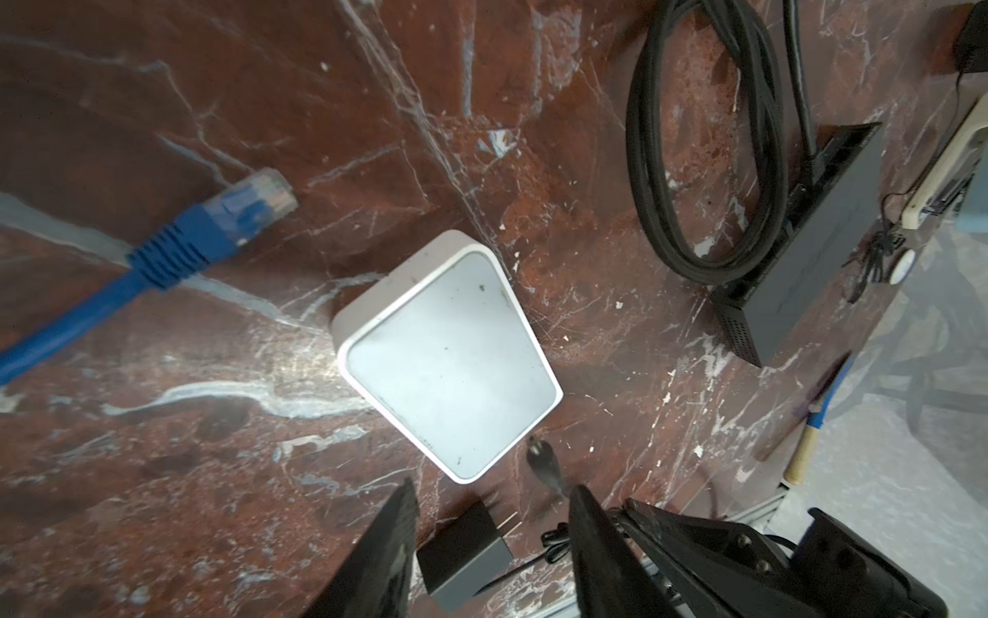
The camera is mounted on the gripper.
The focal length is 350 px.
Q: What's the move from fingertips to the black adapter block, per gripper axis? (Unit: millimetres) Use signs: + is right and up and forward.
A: [-16, -121, +58]
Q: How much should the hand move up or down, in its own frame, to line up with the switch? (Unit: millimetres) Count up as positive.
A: +9
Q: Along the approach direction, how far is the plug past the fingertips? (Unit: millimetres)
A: 110
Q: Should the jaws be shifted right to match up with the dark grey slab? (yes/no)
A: Yes.
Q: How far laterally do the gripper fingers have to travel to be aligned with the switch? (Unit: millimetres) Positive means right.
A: -16
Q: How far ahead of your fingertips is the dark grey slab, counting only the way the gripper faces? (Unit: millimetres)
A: 195
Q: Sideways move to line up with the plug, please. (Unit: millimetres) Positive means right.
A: +38
